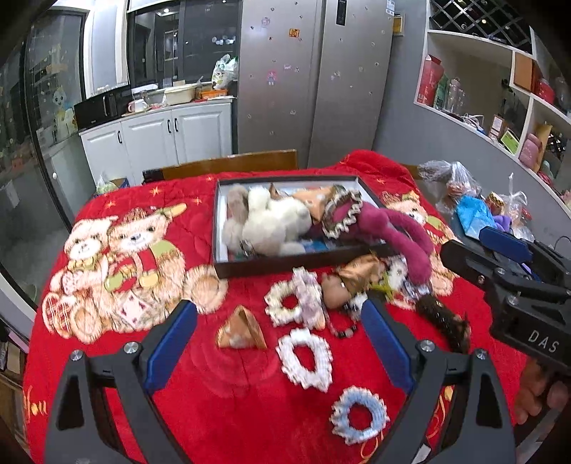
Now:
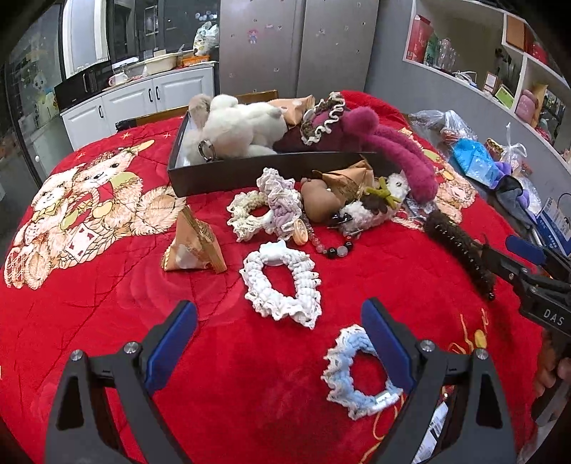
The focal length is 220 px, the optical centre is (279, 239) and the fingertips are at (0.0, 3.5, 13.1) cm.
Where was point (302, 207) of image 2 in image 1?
[321, 298]
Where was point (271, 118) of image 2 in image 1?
[300, 218]
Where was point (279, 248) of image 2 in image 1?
[305, 335]
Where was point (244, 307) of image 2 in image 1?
[280, 376]
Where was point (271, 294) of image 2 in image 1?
[299, 368]
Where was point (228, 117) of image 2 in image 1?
[266, 225]
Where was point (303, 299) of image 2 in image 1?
[321, 372]
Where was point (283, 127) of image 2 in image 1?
[309, 223]
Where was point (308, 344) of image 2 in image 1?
[322, 401]
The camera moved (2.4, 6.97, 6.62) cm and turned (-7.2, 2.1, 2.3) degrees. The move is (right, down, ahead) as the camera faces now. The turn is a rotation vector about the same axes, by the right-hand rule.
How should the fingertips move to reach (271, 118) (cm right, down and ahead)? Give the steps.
Same point in image 1: (300, 218)
Lens distortion: too large to triangulate
Depth ≈ 21.7 cm
Right of the camera ≈ -0.9 cm
Down from the camera ≈ -13.4 cm
From the fingertips = (right, down, depth) − fingertips = (-0.9, -13.4, 21.7) − (0.0, 3.5, 13.1) = (-0.9, -16.9, 8.6) cm
Between the fingers? no
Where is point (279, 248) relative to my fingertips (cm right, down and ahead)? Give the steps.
Same point in image 1: (305, 335)
Lens distortion: too large to triangulate
Depth ≈ 17.3 cm
Right of the camera = (x − centre x) × depth ÷ focal length = (279 − 279) × 17.3 ÷ 220 = 0.0 cm
Down from the camera = (y − centre y) × depth ÷ focal length = (248 − 239) × 17.3 ÷ 220 = 0.7 cm
From the fingertips = (right, down, depth) − fingertips = (0.0, 0.7, 17.3) − (0.0, 3.5, 13.1) = (0.0, -2.8, 4.2) cm
Between the fingers? no
